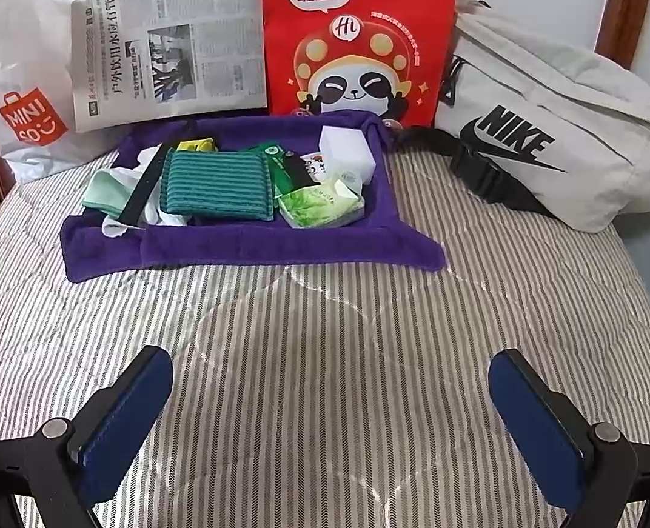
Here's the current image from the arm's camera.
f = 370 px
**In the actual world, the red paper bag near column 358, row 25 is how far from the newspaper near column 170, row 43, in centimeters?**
24 cm

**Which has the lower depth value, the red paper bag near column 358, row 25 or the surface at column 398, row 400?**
the surface at column 398, row 400

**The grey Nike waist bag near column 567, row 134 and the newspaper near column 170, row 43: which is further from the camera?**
the newspaper

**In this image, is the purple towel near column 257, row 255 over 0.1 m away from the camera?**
yes

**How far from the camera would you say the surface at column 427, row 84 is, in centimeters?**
42 cm

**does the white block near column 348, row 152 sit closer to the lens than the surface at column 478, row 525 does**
no

